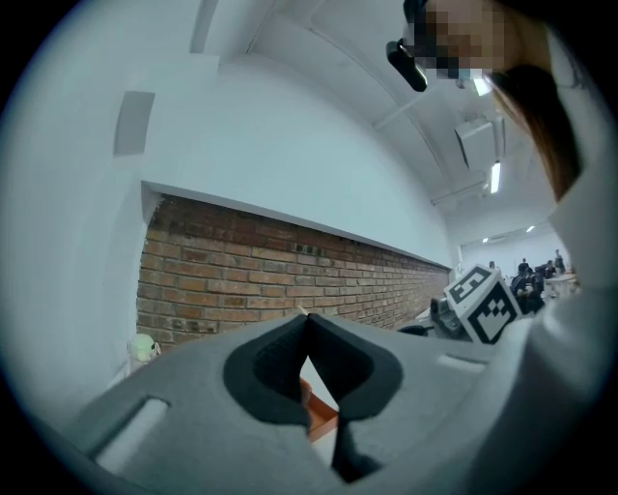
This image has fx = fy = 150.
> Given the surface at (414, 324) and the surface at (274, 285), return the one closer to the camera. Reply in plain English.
The surface at (414, 324), I think.
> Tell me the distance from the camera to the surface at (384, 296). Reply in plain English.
Approximately 46.1 inches.
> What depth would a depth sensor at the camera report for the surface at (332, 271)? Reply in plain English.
35.3 inches, roughly.
